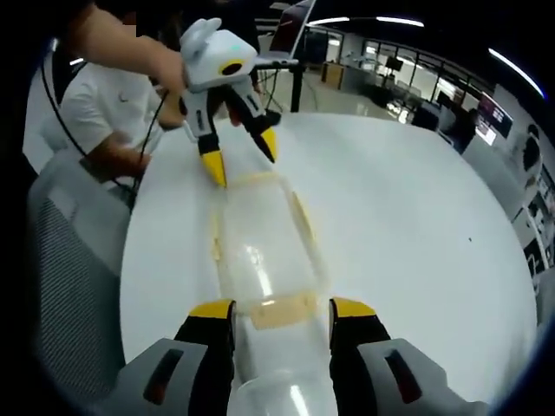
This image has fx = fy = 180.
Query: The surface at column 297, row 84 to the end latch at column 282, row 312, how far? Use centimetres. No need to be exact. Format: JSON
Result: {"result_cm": 74}
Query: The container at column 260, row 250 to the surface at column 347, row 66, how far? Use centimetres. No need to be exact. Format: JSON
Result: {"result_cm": 492}
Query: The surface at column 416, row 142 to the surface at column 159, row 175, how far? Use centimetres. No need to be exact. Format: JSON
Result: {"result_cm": 74}
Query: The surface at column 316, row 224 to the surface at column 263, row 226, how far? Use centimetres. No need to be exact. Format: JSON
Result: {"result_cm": 7}
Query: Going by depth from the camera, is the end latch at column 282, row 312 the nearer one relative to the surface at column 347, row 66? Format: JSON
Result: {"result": true}
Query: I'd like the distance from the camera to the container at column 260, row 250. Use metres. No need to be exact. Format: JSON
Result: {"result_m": 0.20}
